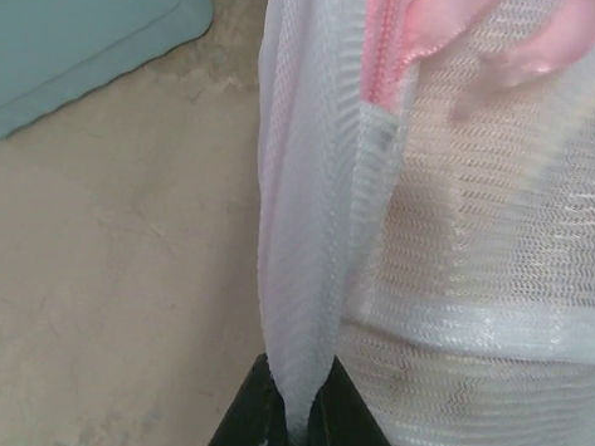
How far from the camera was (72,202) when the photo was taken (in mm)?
375

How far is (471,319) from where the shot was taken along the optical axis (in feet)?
0.657

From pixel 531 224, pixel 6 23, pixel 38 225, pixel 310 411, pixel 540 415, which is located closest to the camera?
pixel 310 411

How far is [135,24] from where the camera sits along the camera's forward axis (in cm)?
32.1

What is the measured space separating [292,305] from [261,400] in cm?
1.5

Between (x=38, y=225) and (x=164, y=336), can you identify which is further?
(x=38, y=225)

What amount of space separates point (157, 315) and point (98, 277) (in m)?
0.063

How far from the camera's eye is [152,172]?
34.6 cm

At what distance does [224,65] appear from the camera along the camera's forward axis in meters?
0.342

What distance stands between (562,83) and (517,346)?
4.67 inches

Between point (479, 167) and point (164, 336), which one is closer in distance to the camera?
point (479, 167)

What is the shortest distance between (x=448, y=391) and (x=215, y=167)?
0.200m

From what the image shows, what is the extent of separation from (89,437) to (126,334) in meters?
0.068

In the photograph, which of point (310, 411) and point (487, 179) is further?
point (487, 179)

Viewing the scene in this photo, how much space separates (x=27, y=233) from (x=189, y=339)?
187 mm

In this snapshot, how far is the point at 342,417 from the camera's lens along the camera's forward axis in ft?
0.224

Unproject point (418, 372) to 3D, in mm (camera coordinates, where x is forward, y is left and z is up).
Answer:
(194, -47, -58)

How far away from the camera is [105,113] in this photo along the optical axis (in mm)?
384

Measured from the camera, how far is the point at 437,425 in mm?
191

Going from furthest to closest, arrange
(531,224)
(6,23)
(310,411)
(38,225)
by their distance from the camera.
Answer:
(38,225), (6,23), (531,224), (310,411)

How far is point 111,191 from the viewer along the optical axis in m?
0.360

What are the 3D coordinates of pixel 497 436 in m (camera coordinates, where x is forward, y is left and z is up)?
(0.191, -0.077, -0.082)

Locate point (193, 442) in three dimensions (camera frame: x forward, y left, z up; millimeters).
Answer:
(282, 60, -125)
